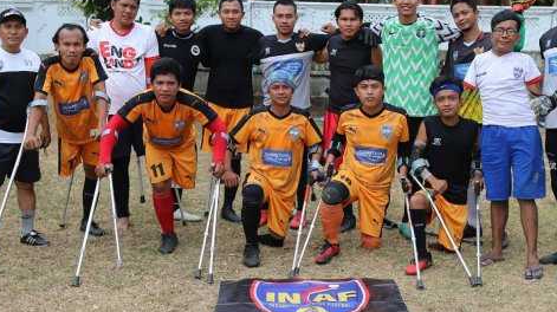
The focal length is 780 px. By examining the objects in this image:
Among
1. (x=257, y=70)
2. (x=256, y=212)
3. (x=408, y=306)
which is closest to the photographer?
(x=408, y=306)

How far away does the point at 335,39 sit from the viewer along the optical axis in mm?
7157

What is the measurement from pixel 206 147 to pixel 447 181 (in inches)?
99.6

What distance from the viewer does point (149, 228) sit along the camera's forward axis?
7497 mm

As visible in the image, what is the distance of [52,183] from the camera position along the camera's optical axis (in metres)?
9.52

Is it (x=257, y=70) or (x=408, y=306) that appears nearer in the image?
(x=408, y=306)

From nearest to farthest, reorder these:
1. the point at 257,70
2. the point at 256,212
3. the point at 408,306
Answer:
1. the point at 408,306
2. the point at 256,212
3. the point at 257,70

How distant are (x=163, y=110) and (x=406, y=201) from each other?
2177mm

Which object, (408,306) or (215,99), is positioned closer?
(408,306)

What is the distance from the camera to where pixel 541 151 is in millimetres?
6036

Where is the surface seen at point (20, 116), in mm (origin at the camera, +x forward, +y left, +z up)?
(6657, 2153, 331)

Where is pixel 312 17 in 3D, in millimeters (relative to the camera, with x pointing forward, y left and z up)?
(18519, -815, 3295)

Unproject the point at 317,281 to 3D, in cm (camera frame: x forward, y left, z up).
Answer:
(575, -29, -93)

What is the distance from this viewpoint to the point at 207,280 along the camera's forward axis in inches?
231

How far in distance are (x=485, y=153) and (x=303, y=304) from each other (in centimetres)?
201

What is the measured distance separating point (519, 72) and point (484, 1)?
679 inches

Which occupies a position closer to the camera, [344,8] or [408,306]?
[408,306]

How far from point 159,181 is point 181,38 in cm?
156

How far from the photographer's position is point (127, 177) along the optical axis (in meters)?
7.31

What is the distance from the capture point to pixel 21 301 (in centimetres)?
543

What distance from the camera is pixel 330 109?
728cm

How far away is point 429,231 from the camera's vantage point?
296 inches

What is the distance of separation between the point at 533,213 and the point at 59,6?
1738 cm
